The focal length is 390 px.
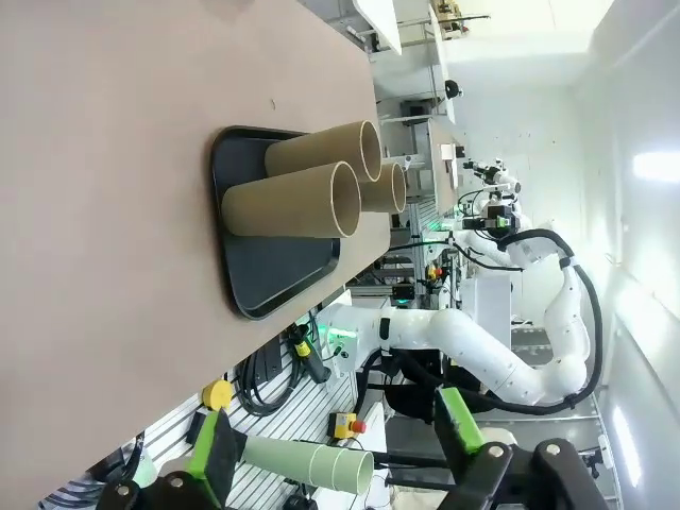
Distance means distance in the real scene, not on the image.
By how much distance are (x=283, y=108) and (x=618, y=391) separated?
14.104ft

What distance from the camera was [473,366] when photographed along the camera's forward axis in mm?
896

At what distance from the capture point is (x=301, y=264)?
2.102ft

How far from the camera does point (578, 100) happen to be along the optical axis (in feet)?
14.01

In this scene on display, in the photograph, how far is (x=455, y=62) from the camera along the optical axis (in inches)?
141.55

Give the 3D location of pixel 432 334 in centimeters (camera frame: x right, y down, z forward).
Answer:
(24.0, 18.9, 94.1)

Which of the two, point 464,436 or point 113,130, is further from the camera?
point 113,130

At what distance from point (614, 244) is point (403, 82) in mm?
3052

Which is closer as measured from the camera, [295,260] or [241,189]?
[241,189]

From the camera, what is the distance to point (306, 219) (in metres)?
0.41

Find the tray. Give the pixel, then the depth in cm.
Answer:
[271,271], 56.2 cm

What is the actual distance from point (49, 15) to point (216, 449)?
0.36 m

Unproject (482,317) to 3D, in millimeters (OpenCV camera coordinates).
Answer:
(963, 383, 2416)

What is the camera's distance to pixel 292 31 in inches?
22.96

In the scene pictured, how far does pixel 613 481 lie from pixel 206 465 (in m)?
4.24

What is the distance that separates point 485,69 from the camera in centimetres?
379.2

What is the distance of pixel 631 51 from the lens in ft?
8.53

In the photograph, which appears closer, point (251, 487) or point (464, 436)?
point (464, 436)

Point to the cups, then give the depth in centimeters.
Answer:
(287,200), 41.5 centimeters
